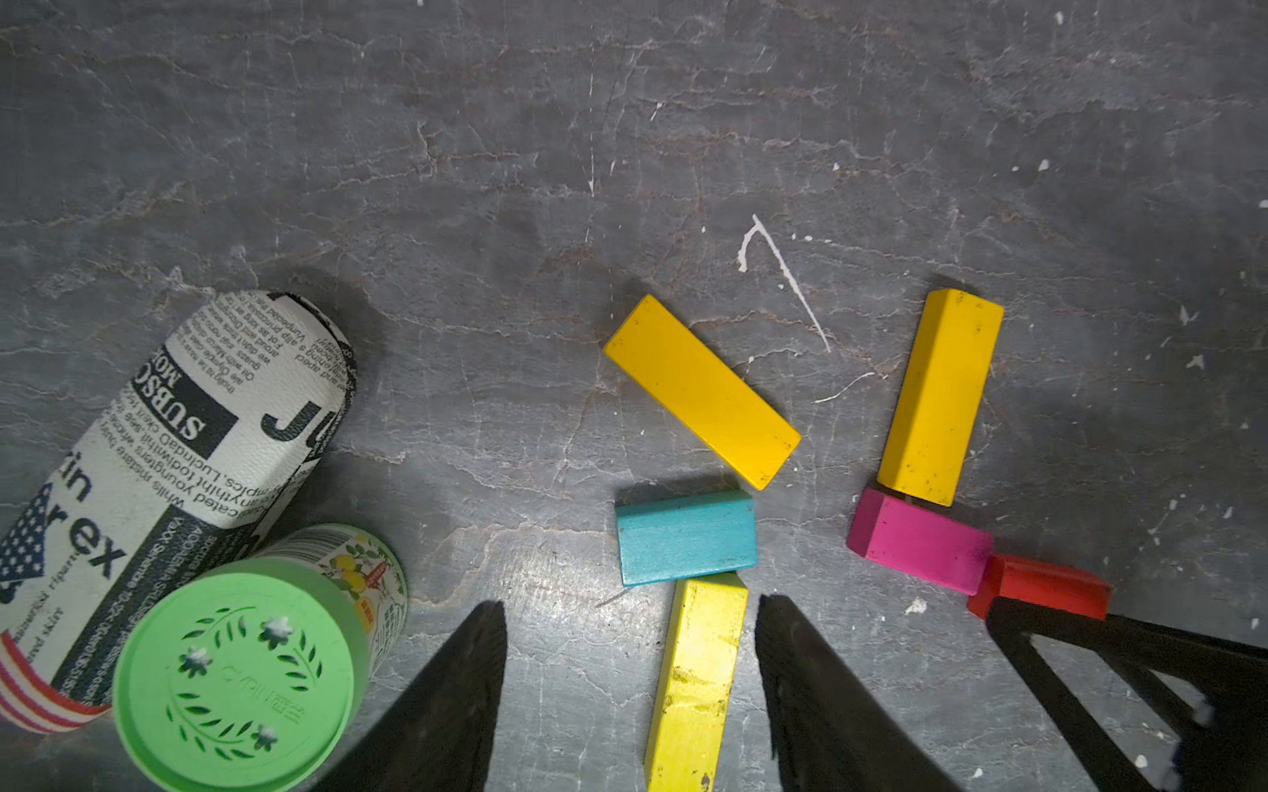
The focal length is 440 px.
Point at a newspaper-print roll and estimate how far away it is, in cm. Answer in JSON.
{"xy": [173, 466], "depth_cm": 14.5}
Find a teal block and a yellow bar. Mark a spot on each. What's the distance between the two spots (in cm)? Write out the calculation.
Teal block: pixel (685, 539), depth ≈ 19.2 cm
Yellow bar: pixel (701, 391), depth ≈ 19.2 cm
Gap across the image ≈ 6.1 cm
Depth gap = 19.2 - 19.2 = 0.0 cm
Straight-line distance = √(gap across the image² + depth gap²) = √(6.1² + 0.0²) = 6.1 cm
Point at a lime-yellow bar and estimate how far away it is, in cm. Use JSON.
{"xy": [701, 678], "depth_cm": 19.5}
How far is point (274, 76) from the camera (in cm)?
18.2
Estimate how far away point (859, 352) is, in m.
0.214
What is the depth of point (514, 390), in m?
0.196
